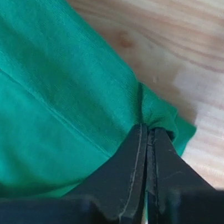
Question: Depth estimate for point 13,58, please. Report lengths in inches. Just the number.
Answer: 6.5

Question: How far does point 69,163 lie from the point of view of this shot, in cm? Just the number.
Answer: 20.3

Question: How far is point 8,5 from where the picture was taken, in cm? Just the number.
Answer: 15.8

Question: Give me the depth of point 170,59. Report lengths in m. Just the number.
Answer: 0.171

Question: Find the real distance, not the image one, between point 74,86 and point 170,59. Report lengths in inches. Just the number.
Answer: 1.9

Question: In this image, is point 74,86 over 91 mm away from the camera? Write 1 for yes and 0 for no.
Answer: 1

